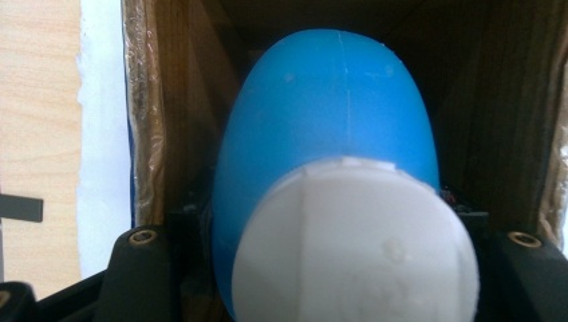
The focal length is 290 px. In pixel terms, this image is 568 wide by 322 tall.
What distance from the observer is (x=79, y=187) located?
24.0 cm

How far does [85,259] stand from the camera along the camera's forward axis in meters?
0.25

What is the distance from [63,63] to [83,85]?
3.2 cm

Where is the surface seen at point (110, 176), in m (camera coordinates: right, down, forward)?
(-0.143, 0.012, 0.239)

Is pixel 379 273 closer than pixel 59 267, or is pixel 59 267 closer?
pixel 379 273

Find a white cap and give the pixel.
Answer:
(335,181)

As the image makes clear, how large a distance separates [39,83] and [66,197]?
0.10m

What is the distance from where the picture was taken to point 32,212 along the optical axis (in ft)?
0.84

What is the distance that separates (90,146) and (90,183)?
30 millimetres

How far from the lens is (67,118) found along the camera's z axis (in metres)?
0.25

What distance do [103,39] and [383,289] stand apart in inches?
10.49

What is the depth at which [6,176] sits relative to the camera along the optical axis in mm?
255

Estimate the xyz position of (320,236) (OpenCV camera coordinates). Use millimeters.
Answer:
(7, 14, 54)

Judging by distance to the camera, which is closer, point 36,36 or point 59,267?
point 36,36

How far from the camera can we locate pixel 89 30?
228 millimetres

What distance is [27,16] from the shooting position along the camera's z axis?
238 mm

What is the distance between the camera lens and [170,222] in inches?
2.89
